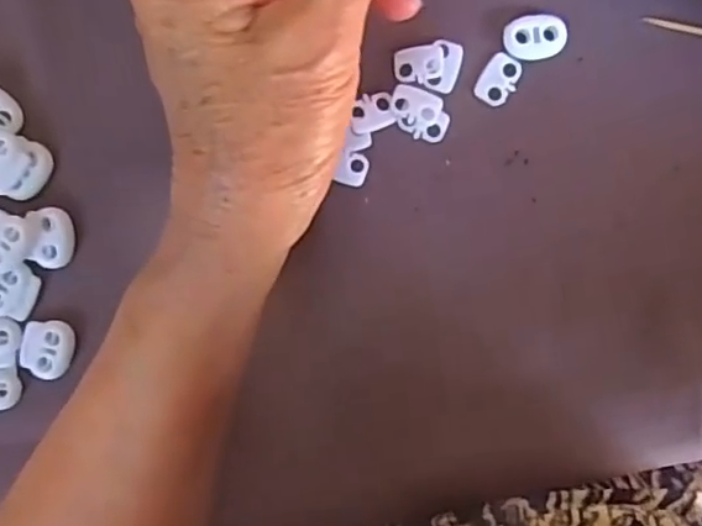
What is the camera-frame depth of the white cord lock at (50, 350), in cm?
27.4
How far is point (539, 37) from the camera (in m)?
0.264
